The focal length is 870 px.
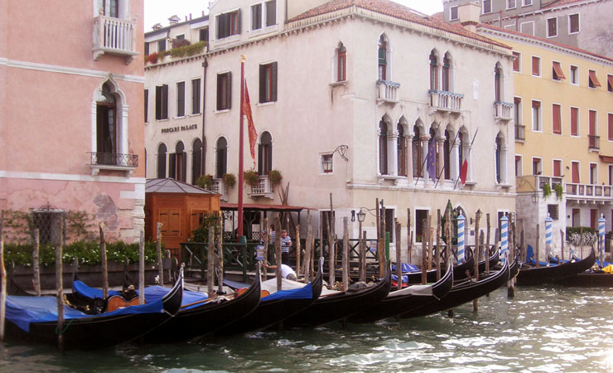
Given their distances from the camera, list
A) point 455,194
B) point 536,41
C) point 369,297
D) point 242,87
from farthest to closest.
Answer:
point 536,41 > point 455,194 > point 242,87 > point 369,297

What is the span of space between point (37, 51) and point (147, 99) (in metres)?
10.7

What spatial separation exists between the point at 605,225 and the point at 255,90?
12485 mm

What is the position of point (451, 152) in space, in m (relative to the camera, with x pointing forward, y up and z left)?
(20.75, 0.80, -3.48)

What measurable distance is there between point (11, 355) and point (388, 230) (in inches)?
432

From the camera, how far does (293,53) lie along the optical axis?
19375 mm

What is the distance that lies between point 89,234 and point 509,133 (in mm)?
12638

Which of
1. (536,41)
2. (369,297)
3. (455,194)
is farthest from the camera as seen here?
(536,41)

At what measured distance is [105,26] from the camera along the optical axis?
12703mm

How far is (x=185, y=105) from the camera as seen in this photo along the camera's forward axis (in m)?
22.0

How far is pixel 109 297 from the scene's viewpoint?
10.3m

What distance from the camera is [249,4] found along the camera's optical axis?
2039cm

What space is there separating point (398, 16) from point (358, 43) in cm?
136

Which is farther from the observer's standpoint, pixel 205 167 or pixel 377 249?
pixel 205 167

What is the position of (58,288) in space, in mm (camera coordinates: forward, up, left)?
(9406, -1110, 2692)

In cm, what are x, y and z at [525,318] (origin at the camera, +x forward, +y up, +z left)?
(1341, -204, -339)

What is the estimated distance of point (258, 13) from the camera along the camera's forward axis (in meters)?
20.3

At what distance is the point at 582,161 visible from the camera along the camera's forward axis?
26.0 metres

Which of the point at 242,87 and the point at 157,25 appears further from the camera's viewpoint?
the point at 157,25

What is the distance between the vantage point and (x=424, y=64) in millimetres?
19781

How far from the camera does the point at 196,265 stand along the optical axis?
14.5 m

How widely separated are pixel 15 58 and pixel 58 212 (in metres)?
2.26
